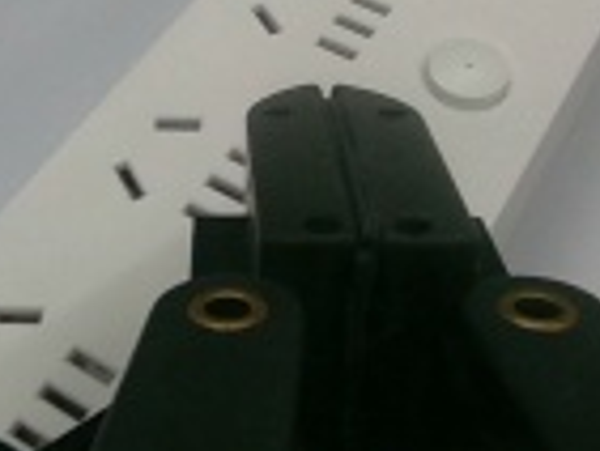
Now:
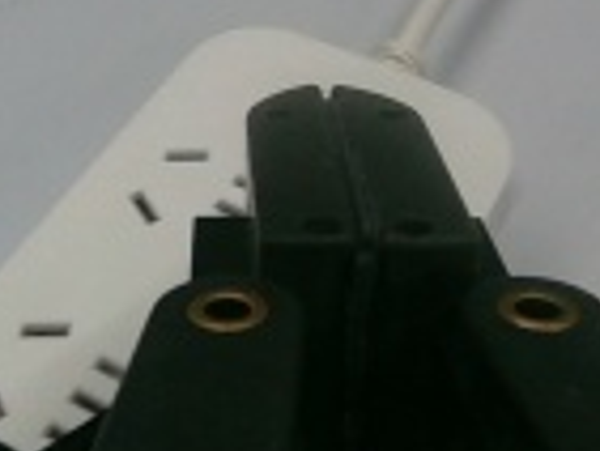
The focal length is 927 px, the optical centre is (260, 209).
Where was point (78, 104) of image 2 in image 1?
out of view
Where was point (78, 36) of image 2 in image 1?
out of view
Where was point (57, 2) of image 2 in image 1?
out of view
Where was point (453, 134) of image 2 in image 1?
out of view
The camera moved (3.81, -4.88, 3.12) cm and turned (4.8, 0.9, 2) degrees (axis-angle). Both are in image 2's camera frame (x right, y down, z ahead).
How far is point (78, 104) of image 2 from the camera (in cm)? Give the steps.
In image 1: out of view, so can't triangulate
Depth by eye ≈ 22.4 cm
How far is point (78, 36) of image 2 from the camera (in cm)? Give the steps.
In image 1: out of view, so can't triangulate
Depth by eye ≈ 24.0 cm
